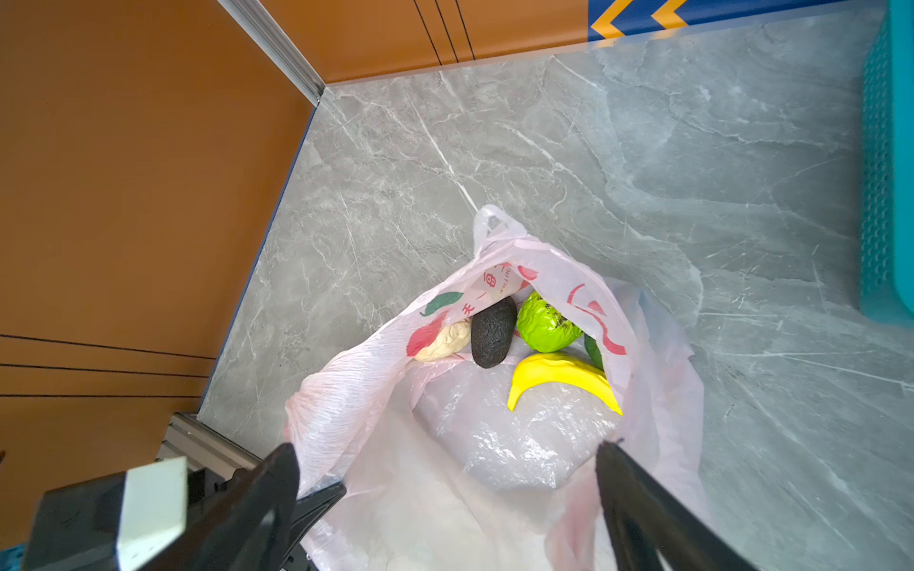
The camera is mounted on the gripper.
Hey, if I nudge the gripper 0.3 m forward, are the fingertips going to end up past the green bumpy fruit at x=545, y=324? (Y/N) -> Y
Considering the location of the green bumpy fruit at x=545, y=324, what displacement along the camera's left/right, up/down and forward/back would the dark avocado at x=493, y=339 need to reach it? -> right: 0.048 m, up: 0.023 m, back: 0.046 m
